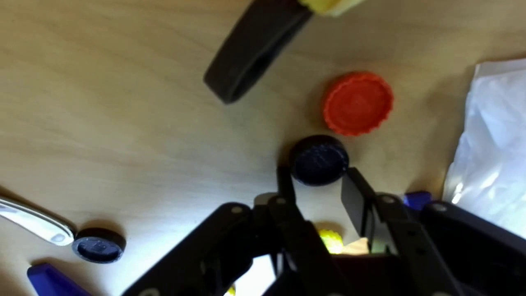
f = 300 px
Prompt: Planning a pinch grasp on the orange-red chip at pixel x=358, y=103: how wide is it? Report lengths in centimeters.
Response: 3.3 centimeters or so.

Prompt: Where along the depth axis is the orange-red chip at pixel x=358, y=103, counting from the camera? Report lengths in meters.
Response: It's roughly 0.139 meters from the lens.

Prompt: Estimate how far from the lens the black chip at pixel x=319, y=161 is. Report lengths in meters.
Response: 0.157 meters.

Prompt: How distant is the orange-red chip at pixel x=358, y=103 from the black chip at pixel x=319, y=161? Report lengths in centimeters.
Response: Just about 3.6 centimeters.

